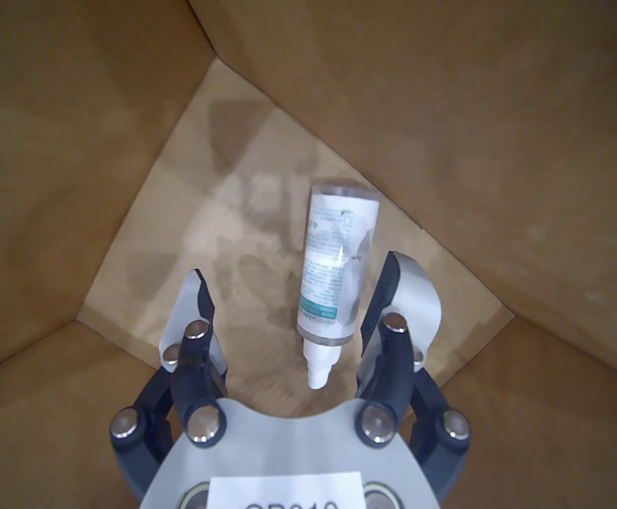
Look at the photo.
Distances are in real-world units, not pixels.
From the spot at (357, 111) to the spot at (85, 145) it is 0.117m.
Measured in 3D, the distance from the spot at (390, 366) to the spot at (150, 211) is 0.174m.
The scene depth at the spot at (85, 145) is 0.096m.
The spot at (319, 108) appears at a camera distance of 0.108m.
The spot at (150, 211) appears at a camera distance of 0.162m.
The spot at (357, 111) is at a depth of 0.087m.
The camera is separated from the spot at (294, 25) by 0.065m.
